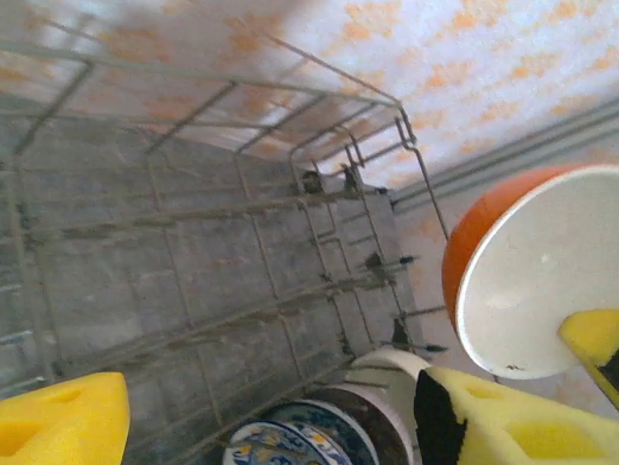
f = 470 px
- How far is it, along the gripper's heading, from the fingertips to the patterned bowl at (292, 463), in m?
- 0.180 m.
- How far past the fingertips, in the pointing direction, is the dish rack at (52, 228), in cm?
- 25.8 cm.
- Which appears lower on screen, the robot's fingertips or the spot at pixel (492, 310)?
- The robot's fingertips.
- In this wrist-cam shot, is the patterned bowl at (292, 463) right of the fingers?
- Yes.
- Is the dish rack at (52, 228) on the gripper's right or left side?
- Left.
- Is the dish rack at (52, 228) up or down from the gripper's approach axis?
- Down.
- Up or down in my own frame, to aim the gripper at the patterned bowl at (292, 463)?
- Down.
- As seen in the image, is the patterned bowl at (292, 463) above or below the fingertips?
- Below.
